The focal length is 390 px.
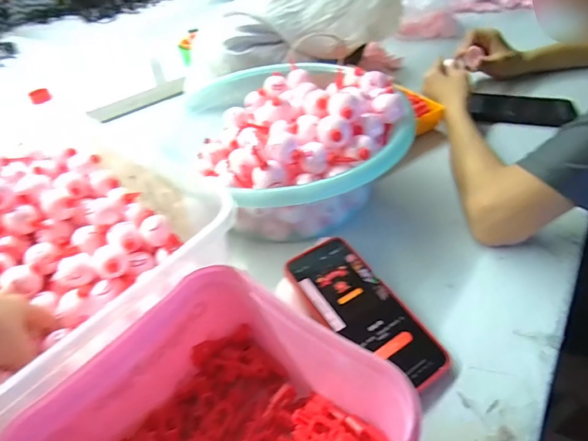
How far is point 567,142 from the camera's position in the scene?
1.232ft

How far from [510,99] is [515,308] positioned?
1.362 feet

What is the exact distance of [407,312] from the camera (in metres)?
0.363

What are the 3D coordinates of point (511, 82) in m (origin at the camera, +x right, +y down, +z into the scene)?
(0.412, -0.262, 0.730)

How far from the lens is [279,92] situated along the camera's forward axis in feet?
1.850

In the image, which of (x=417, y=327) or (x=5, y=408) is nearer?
(x=5, y=408)

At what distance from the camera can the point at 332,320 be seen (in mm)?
353

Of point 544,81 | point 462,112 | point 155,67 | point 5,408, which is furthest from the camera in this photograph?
point 155,67

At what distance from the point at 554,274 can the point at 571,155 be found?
0.120 metres

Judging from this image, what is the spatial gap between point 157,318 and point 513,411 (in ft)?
0.954

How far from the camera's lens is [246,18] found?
2.277 ft

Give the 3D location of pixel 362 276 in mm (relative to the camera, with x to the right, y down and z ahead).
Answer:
(69, 56, 387)

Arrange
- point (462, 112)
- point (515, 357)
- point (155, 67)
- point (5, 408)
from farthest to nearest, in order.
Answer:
1. point (155, 67)
2. point (462, 112)
3. point (515, 357)
4. point (5, 408)

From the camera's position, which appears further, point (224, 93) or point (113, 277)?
point (224, 93)

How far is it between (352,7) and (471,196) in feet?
1.409

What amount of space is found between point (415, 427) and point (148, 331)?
19.2 centimetres

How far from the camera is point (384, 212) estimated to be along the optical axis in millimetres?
496

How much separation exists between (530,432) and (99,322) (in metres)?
0.328

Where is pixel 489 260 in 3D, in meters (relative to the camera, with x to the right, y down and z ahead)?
(0.212, 0.043, 0.416)

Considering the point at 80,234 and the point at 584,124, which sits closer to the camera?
the point at 584,124

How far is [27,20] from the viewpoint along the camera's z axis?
141.8 cm

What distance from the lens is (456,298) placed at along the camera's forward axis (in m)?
0.397

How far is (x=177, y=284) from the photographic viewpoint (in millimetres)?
288
